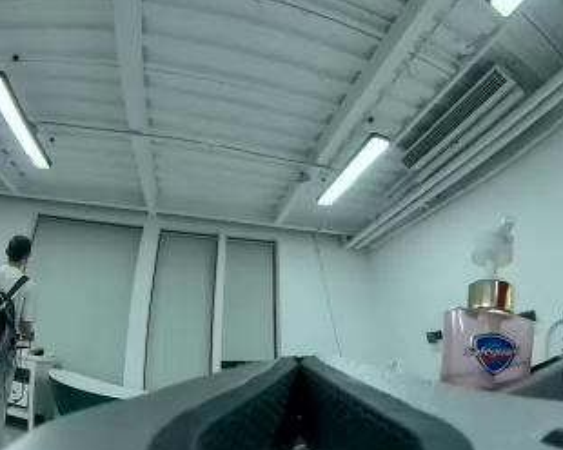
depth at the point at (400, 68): 6 ft.
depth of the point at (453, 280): 9 ft.
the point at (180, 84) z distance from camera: 7 ft.
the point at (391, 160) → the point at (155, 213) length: 10 ft.
